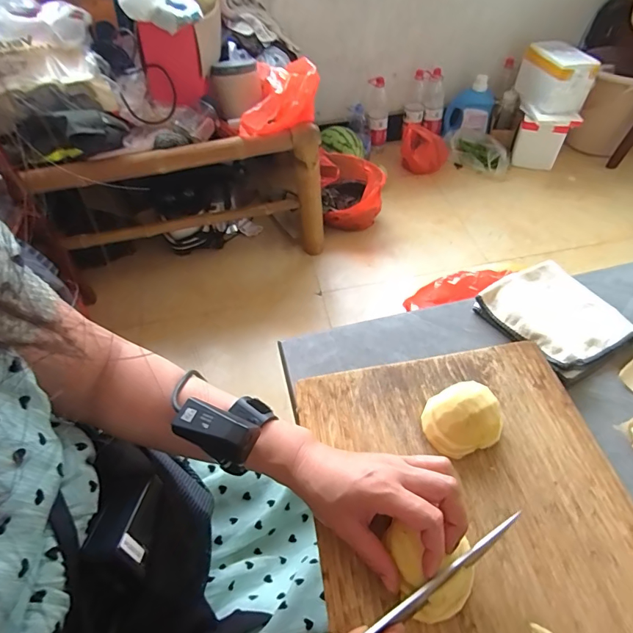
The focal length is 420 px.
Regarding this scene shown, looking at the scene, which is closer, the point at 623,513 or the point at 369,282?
the point at 623,513

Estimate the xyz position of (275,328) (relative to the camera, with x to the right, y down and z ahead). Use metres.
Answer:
(-0.124, 0.037, 1.291)

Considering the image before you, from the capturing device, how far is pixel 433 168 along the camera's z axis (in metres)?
1.701

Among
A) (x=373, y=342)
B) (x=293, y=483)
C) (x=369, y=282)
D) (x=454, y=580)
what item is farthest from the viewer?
(x=369, y=282)

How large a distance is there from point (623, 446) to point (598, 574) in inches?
5.51

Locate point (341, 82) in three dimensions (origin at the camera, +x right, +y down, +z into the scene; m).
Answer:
(0.099, -0.918, 1.660)

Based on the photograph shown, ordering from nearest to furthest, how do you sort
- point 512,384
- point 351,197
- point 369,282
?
point 512,384 → point 369,282 → point 351,197

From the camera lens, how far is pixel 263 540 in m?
0.510

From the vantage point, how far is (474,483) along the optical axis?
0.386 meters

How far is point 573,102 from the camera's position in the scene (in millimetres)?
1540

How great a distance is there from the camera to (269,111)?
1115 mm

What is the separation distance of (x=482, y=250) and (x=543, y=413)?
1099 millimetres

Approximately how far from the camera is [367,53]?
5.220ft

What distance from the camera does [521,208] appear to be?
5.182ft

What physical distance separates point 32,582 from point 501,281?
55.1 centimetres

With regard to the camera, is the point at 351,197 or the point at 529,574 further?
the point at 351,197

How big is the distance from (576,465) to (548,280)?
24.8 cm

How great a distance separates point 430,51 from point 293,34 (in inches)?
20.44

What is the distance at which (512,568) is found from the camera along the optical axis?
34.3 centimetres

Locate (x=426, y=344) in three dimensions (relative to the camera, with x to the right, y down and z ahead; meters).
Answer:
(0.132, 0.034, 0.510)

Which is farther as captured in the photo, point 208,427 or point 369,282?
point 369,282

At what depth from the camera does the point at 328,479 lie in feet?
1.115

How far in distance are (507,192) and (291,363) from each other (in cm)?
145.4
